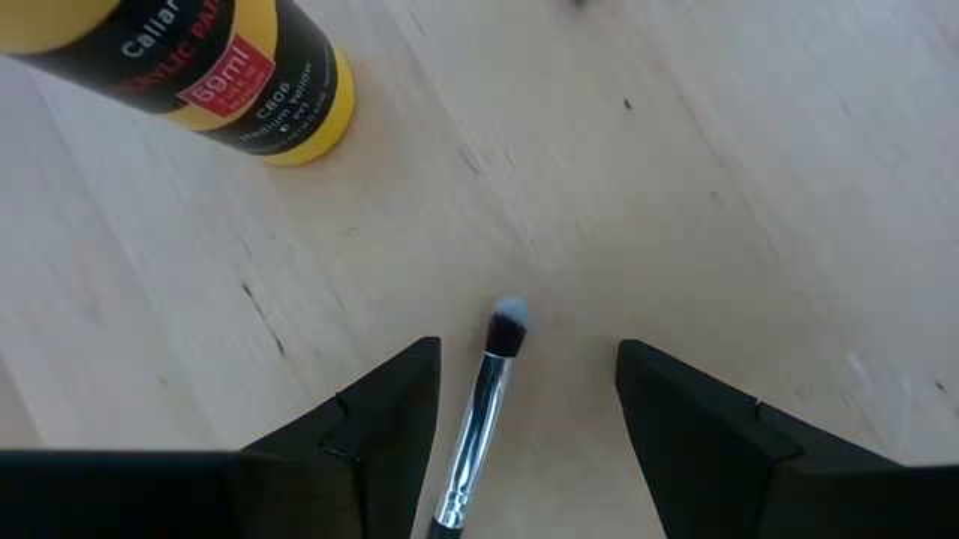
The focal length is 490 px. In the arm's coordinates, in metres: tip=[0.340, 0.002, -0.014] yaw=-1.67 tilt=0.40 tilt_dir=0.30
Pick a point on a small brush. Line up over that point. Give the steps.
Small brush: pixel (480, 428)
Going straight down, the gripper lands at: (528, 358)
Offset right in the picture ≈ -0.010 m
Offset up in the picture ≈ -0.014 m
Picture right, in the arm's axes = (cos(yaw), sin(yaw)) = (cos(-1.67), sin(-1.67)) = (-0.099, -0.995)
Picture up, in the arm's axes = (-sin(yaw), cos(yaw)) = (0.995, -0.099)
Move = offset right * picture right + offset up * picture up = -0.010 * (-0.099, -0.995) + (-0.014) * (0.995, -0.099) = (-0.013, 0.011) m
Goal = tip + move = (0.340, 0.002) + (-0.013, 0.011) = (0.327, 0.013) m
Length of the move = sqrt((-0.013)^2 + 0.011^2) = 0.017 m
Lined up before the move (within 0.02 m)? 0.017 < 0.02, so yes
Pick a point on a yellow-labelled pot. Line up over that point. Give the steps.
Yellow-labelled pot: pixel (210, 71)
Going straight down, the gripper lands at: (528, 358)
Offset right in the picture ≈ -0.045 m
Offset up in the picture ≈ 0.050 m
Picture right, in the arm's axes = (cos(yaw), sin(yaw)) = (cos(-1.67), sin(-1.67)) = (-0.099, -0.995)
Picture up, in the arm's axes = (-sin(yaw), cos(yaw)) = (0.995, -0.099)
Move = offset right * picture right + offset up * picture up = -0.045 * (-0.099, -0.995) + 0.050 * (0.995, -0.099) = (0.054, 0.040) m
Goal = tip + move = (0.340, 0.002) + (0.054, 0.040) = (0.394, 0.042) m
Length of the move = sqrt(0.054^2 + 0.040^2) = 0.067 m
Lined up before the move (within 0.02 m)? 0.067 >= 0.02, so no
